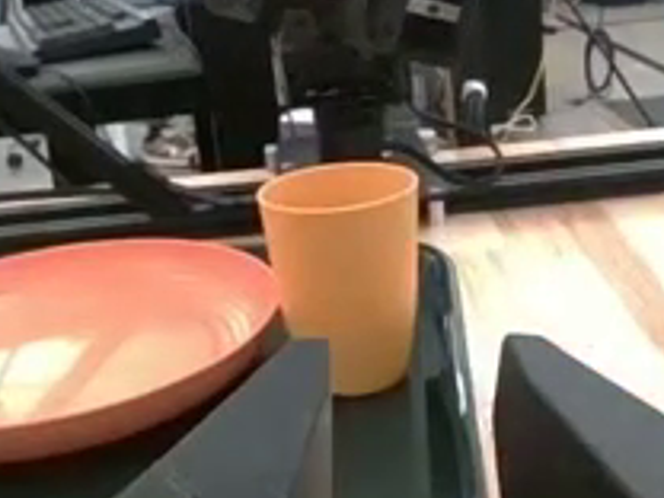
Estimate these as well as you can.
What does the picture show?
A robot gripper's view of a plate and a cup on a dark tray, with a cluttered workspace behind.
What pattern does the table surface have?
Light wood grain
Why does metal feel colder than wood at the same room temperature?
Metal conducts heat away from your skin faster than wood does.
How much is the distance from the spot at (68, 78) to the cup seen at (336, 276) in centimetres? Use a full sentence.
As the crow flies, the spot at (68, 78) to the cup seen at (336, 276) is 72.2 cm.
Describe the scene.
An orange cup and a reddish-orange plate sit on a dark tray on a wooden surface. Two dark gripper fingers reach in from the bottom of the view. Behind them are metal rails, black equipment, cables and a keyboard.
